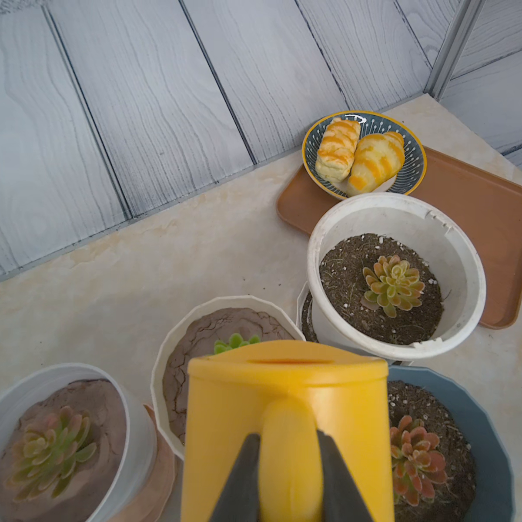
depth reading for the small white pot at pixel (399, 216) (cm): 32.1
estimated width of the small white pot at pixel (399, 216) (cm): 16.4
more remote of the yellow watering can at pixel (289, 412) and the green succulent at pixel (57, 444): green succulent
